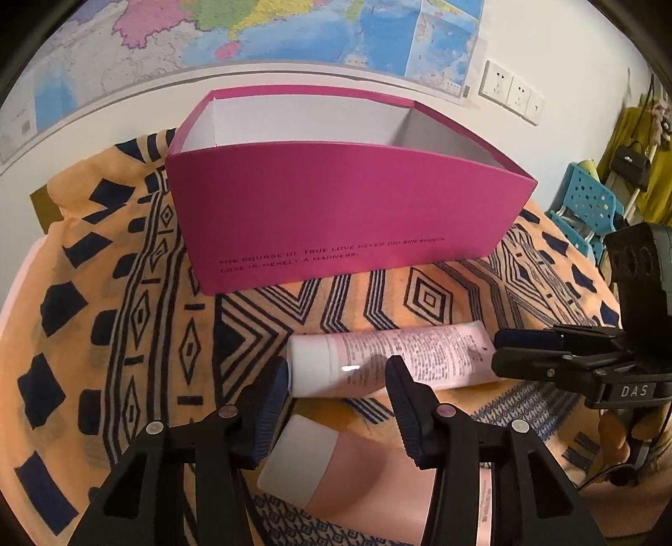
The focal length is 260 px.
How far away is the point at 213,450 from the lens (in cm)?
5.7

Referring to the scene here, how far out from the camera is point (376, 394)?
0.425 feet

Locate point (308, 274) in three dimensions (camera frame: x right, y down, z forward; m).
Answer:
(-0.021, -0.015, 0.189)

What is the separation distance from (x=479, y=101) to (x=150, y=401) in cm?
64.7

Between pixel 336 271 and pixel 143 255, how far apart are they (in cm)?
17.6

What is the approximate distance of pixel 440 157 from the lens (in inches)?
5.20

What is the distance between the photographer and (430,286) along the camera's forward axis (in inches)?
8.24

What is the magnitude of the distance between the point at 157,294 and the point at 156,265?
3.4cm

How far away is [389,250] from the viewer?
19.4 centimetres

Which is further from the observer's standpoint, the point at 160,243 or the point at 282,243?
the point at 160,243

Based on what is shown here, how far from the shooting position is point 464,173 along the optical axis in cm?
14.7

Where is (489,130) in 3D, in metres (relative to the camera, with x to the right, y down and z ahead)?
(0.335, -0.364, 0.409)

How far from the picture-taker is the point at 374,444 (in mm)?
107

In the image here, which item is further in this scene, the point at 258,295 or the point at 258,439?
the point at 258,295

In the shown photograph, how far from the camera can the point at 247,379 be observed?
137mm

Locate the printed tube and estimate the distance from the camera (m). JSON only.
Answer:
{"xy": [420, 355], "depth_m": 0.136}

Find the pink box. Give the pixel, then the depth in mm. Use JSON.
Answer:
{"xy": [336, 209], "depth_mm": 147}

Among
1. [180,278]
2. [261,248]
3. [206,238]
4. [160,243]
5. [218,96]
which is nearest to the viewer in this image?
[206,238]

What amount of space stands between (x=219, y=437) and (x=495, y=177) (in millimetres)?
226
